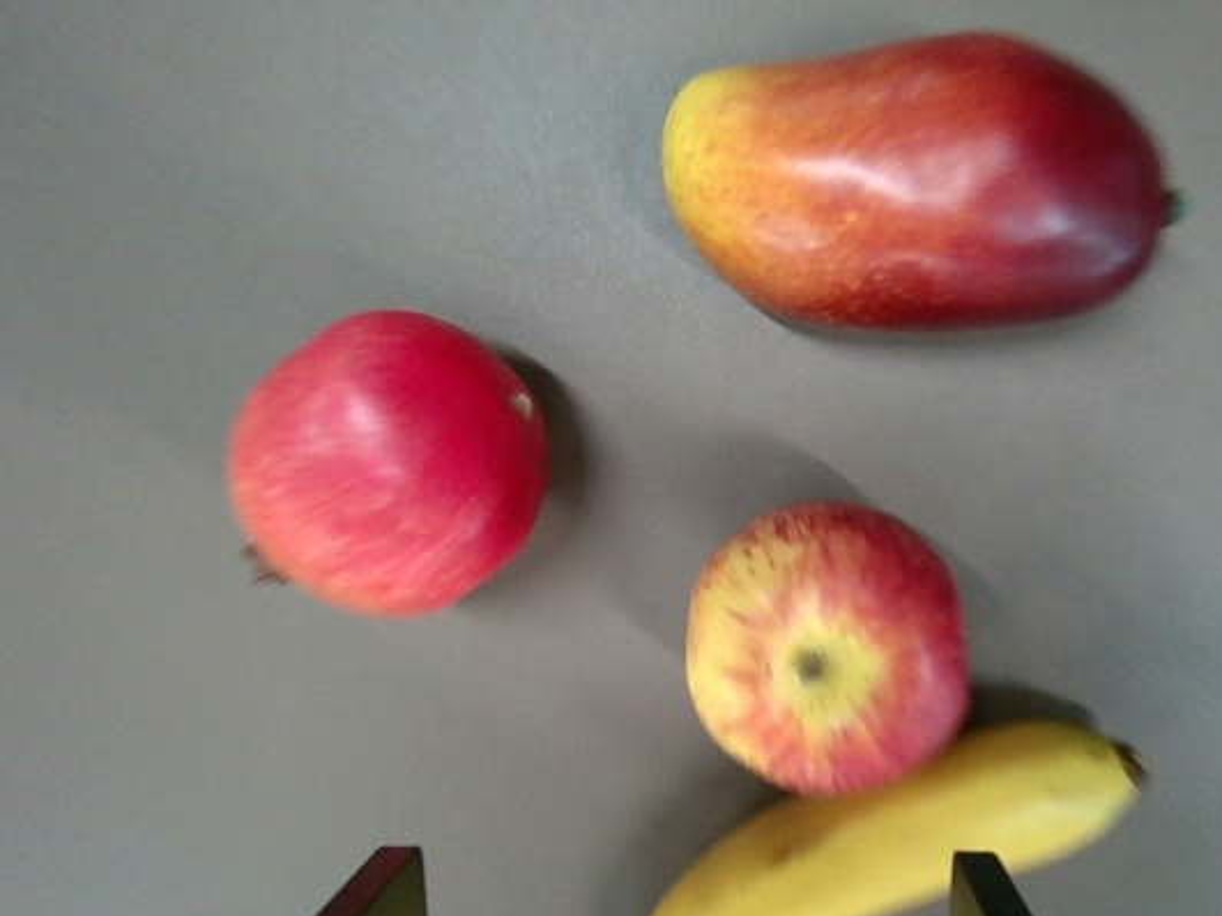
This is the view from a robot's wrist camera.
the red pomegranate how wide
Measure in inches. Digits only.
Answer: 3.1
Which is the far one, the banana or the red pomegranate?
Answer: banana
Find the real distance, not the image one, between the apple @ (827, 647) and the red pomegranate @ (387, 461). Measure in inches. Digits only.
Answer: 4.3
